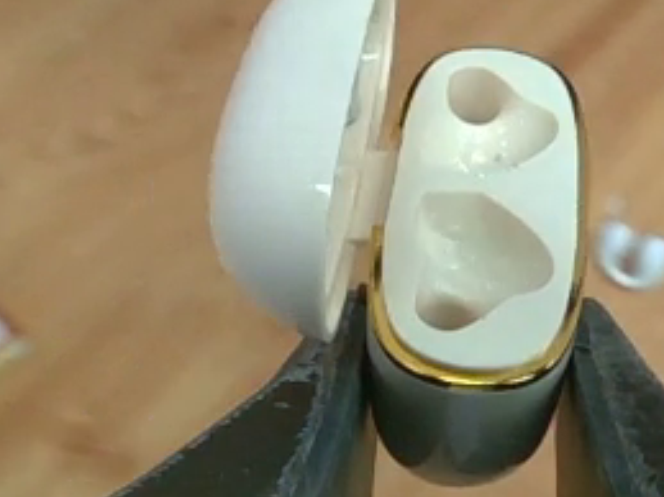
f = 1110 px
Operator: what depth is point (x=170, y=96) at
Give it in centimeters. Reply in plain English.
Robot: Point (x=170, y=96) is at a depth of 43.7 cm.
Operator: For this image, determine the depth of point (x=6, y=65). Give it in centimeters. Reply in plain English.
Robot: By my estimate, point (x=6, y=65) is 44.0 cm from the camera.
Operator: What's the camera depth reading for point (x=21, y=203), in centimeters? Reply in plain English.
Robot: Relative to the camera, point (x=21, y=203) sits at a depth of 42.3 cm.
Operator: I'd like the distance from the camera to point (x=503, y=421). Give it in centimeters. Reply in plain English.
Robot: The distance from the camera to point (x=503, y=421) is 11.4 cm.
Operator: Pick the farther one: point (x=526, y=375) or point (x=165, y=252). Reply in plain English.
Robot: Between point (x=526, y=375) and point (x=165, y=252), the one lying at greater depth is point (x=165, y=252).
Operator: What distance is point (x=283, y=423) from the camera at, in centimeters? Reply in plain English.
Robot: The range from the camera to point (x=283, y=423) is 10.1 cm.
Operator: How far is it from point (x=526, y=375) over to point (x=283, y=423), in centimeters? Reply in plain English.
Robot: The actual distance between point (x=526, y=375) and point (x=283, y=423) is close to 2.5 cm.
